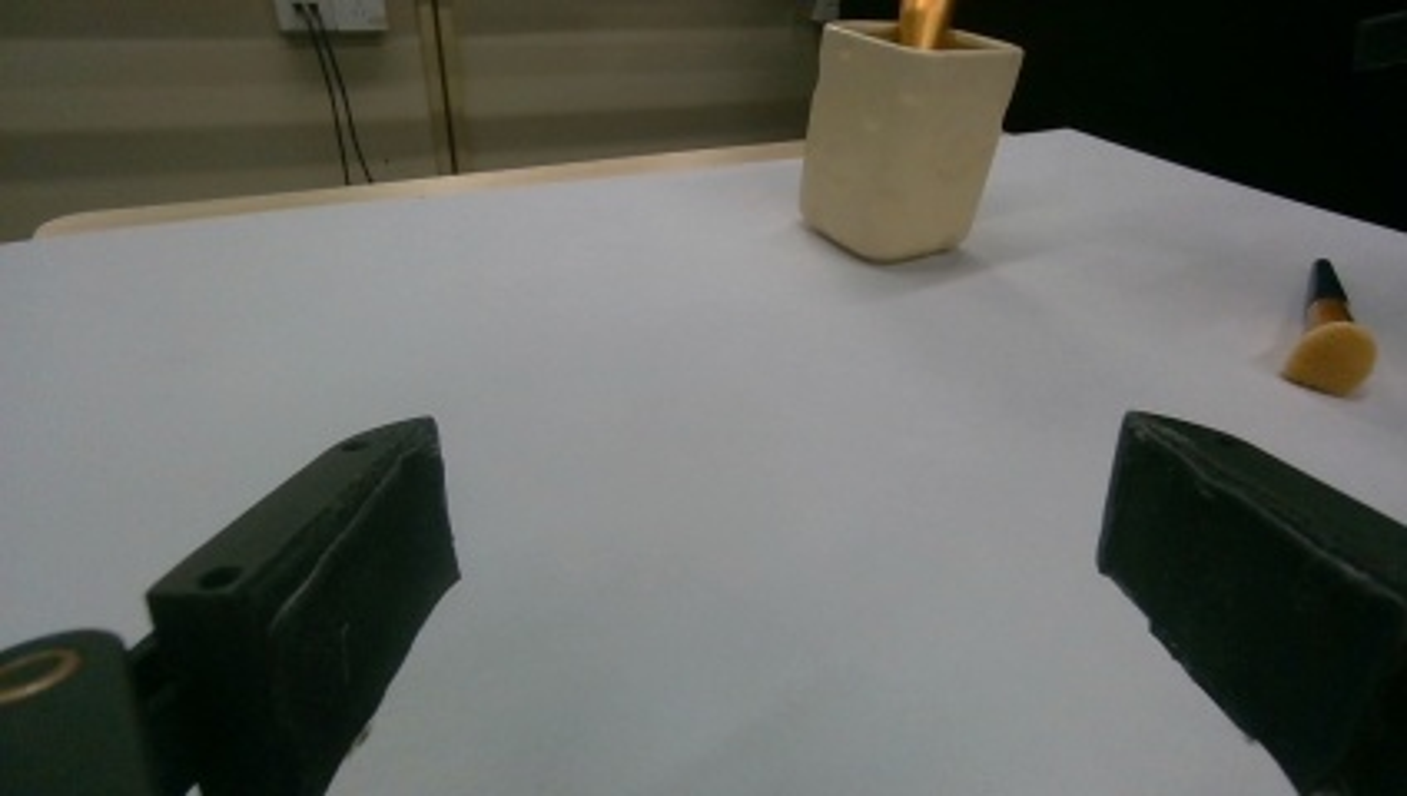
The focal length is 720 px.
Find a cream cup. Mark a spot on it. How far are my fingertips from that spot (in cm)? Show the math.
Where the fingertips would meet: at (765, 446), depth ≈ 11.4 cm
Cream cup: at (907, 140), depth ≈ 34.8 cm
Forward = object depth - fingertip depth = 34.8 - 11.4 = 23.4 cm
Right of the fingertips ≈ 8.9 cm
Down from the fingertips ≈ -13.3 cm
Distance = sqrt(forward^2 + right^2 + down^2) = sqrt(23.4^2 + 8.9^2 + (-13.3)^2) = 28.3 cm
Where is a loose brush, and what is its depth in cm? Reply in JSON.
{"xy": [1329, 343], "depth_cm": 31.4}
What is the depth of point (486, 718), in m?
0.17
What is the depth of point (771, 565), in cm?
21.4
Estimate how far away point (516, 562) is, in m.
0.21
